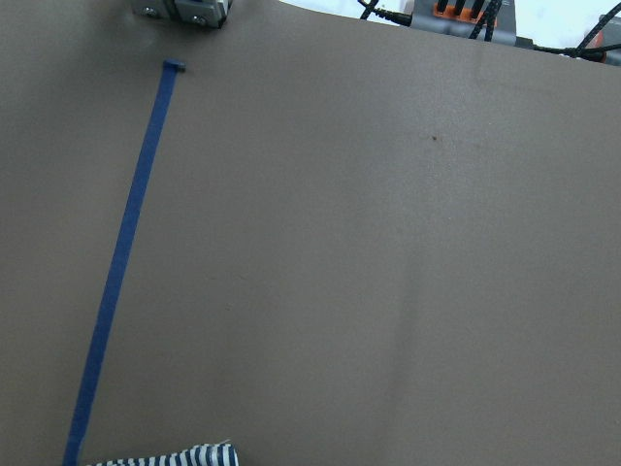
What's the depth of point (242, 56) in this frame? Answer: 12.3 inches.
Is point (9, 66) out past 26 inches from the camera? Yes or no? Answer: No.
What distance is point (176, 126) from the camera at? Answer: 11.9 inches.
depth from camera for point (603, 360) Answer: 11.2 inches.
